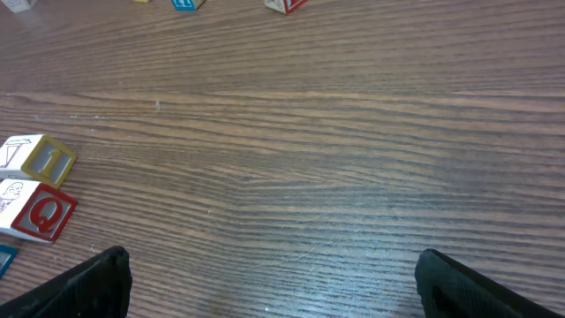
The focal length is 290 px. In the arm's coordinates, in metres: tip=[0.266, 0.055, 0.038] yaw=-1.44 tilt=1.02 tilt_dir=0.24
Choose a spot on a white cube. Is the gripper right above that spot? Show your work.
White cube: at (36, 207)
Going straight down, the gripper lands at: (299, 288)
Offset right in the picture ≈ -0.153 m
Offset up in the picture ≈ 0.045 m
Picture right, in the arm's axes = (cos(yaw), sin(yaw)) = (cos(-1.44), sin(-1.44)) = (0.130, -0.991)
Picture up, in the arm's axes = (-sin(yaw), cos(yaw)) = (0.991, 0.130)
Move = offset right × picture right + offset up × picture up = -0.153 × (0.130, -0.991) + 0.045 × (0.991, 0.130) = (0.025, 0.157) m
New position = tip + move = (0.266, 0.055) + (0.025, 0.157) = (0.291, 0.212) m
Length of the move = √(0.025² + 0.157²) = 0.159 m
Lined up (within 0.02 m)? 0.159 ≥ 0.02, so no
